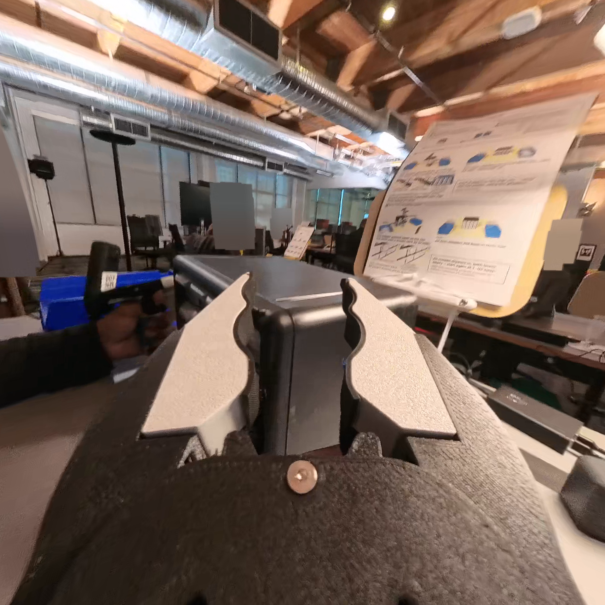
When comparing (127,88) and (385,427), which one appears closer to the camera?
(385,427)

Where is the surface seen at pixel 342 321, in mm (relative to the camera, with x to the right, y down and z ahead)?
(29, 14, 180)

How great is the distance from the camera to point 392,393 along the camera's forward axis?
7.2 centimetres

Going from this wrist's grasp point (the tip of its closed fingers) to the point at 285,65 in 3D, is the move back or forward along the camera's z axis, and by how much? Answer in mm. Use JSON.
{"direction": "forward", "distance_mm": 2467}

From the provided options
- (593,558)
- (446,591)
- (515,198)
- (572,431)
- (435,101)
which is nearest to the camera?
(446,591)

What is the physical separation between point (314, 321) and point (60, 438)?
0.361 m

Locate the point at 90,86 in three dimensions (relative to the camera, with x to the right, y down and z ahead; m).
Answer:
(-3.202, -3.260, 3.836)

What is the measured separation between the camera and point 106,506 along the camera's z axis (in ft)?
0.161

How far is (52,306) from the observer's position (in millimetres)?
461

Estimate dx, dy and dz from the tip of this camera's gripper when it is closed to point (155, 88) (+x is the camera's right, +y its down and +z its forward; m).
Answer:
(-2.159, -3.139, 3.586)

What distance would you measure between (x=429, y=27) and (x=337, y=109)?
118.2cm

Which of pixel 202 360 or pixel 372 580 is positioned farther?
pixel 202 360

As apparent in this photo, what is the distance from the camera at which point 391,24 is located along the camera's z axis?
115.01 inches

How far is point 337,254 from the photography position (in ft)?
14.532

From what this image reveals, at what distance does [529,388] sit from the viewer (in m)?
1.669

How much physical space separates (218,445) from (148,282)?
401 millimetres

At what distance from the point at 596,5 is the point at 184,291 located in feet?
15.972

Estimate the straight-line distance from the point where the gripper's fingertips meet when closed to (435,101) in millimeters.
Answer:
5308

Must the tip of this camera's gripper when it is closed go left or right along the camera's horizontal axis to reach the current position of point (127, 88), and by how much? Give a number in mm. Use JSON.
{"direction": "left", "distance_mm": 2498}

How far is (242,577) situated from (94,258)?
1.633 ft

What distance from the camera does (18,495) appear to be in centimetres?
24.0

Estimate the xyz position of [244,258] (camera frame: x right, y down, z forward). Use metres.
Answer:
(-0.082, -0.061, 0.355)

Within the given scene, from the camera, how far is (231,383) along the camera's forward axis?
74 mm

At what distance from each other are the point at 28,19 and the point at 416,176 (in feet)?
18.874

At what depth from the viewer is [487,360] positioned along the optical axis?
185.6 cm

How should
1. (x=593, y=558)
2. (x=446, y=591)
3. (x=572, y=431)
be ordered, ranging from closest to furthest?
(x=446, y=591)
(x=593, y=558)
(x=572, y=431)

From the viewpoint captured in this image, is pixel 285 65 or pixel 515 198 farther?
pixel 285 65
